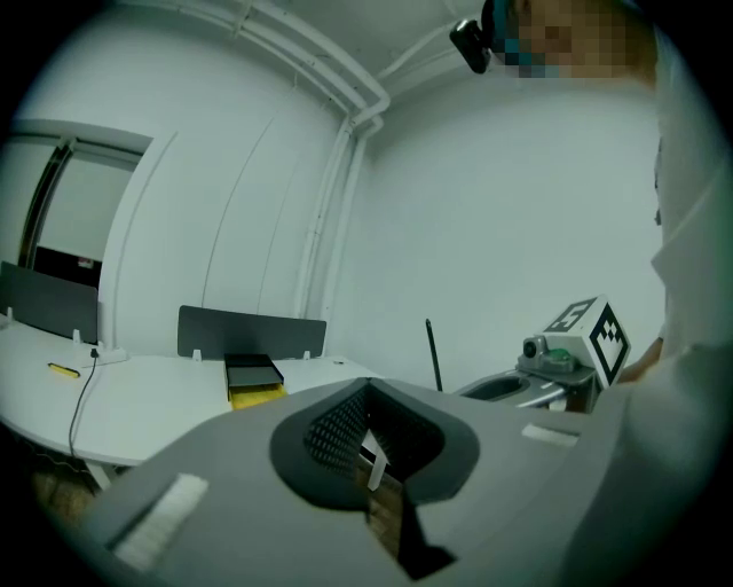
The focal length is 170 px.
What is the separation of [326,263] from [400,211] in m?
0.653

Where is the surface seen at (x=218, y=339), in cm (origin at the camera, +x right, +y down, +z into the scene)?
(-69.5, 21.9, 64.9)

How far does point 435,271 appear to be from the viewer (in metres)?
0.948

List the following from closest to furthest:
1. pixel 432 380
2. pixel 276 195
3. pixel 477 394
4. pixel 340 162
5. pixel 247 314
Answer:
pixel 477 394, pixel 247 314, pixel 432 380, pixel 276 195, pixel 340 162

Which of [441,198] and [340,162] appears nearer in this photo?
[441,198]

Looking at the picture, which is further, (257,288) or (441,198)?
(441,198)

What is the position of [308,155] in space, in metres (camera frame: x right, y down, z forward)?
(-0.419, -0.996, 1.019)

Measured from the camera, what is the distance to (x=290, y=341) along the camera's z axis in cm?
91.7

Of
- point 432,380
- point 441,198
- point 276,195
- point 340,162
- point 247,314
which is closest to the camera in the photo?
point 247,314

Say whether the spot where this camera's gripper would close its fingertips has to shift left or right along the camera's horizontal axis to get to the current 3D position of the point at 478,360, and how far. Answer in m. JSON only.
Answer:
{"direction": "right", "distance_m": 0.526}

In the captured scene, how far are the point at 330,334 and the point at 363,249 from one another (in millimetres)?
694

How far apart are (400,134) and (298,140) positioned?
103.8 centimetres

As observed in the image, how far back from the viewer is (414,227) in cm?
108.8

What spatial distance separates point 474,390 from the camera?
0.147 meters

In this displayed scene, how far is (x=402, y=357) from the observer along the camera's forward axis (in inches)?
38.28

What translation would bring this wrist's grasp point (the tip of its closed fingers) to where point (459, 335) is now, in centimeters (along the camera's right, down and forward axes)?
(46.1, 15.9, 68.9)

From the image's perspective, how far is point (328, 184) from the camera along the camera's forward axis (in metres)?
1.090

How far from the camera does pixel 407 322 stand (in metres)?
0.999

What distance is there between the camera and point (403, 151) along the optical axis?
4.185 ft

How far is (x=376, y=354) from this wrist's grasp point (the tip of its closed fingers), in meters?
1.034

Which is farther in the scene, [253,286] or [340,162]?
[340,162]

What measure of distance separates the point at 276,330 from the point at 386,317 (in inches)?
25.86

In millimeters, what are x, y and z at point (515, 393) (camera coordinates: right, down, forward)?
(122, 82, 103)

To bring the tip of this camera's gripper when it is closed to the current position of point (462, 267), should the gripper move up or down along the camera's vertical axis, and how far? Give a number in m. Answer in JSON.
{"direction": "up", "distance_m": 0.190}

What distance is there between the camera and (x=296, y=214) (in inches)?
40.09

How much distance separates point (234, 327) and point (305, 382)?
42.9 cm

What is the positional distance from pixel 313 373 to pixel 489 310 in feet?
3.083
